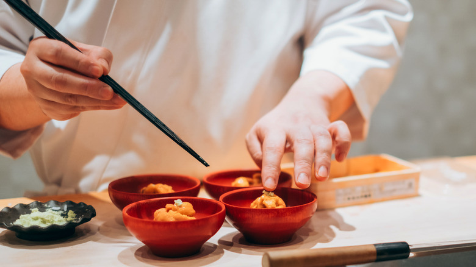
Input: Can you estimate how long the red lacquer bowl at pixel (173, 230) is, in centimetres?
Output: 9.4 centimetres
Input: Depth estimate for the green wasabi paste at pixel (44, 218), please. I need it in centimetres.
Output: 70.1 centimetres
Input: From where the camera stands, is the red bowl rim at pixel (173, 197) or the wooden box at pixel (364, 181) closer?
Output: the red bowl rim
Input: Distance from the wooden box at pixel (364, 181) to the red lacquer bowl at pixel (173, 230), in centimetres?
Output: 30.2 centimetres
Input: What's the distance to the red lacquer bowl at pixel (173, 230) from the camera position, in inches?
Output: 24.9 inches
